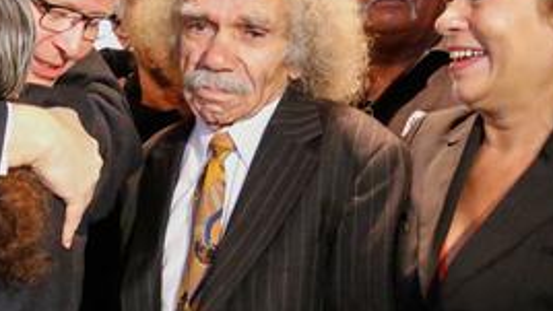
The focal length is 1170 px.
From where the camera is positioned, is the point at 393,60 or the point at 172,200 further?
the point at 393,60

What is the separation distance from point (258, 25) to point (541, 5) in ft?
1.68

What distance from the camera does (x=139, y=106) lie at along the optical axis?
3.03 m

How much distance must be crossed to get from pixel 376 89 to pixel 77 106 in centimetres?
144

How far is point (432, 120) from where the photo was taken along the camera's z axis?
2.34 meters

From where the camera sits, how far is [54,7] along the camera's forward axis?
6.04 ft

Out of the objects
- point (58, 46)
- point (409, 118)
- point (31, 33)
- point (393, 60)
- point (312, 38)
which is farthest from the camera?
point (393, 60)

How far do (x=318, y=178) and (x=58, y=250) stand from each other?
2.15 feet

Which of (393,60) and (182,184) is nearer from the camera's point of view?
(182,184)

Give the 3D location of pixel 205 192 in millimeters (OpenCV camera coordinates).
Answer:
(-131, 68, 2158)

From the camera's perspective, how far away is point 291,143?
214cm

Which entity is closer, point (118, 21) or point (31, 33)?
point (31, 33)

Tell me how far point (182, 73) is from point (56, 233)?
2.58 ft

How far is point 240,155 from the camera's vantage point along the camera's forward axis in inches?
85.7

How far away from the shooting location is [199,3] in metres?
2.24

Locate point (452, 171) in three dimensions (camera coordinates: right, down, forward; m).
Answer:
(0.31, 0.03, 2.15)

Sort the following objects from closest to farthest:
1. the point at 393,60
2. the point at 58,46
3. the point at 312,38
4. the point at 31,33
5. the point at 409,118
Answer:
the point at 31,33
the point at 58,46
the point at 312,38
the point at 409,118
the point at 393,60

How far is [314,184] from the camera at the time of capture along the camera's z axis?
82.4 inches

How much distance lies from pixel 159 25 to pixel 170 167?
338mm

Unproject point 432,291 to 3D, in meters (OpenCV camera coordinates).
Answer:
(0.26, 0.23, 2.03)

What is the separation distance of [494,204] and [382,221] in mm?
192

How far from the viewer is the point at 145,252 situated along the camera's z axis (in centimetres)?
215

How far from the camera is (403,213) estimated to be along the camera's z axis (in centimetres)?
217
